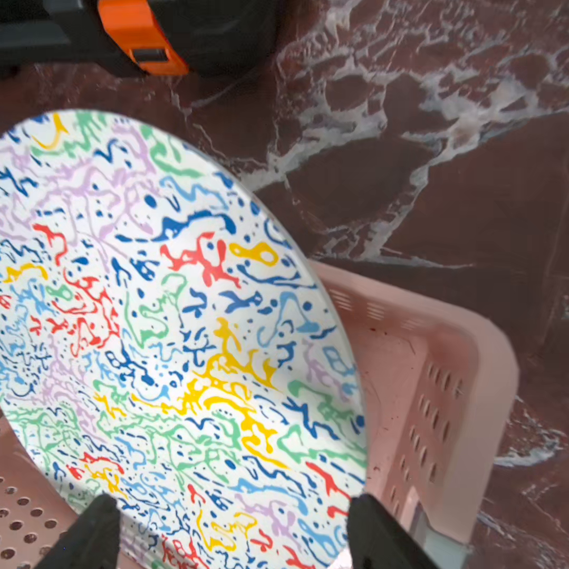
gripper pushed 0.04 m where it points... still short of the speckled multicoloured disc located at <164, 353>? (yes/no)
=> Yes
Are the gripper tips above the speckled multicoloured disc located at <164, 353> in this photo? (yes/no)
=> No
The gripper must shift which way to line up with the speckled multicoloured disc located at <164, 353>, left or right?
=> left
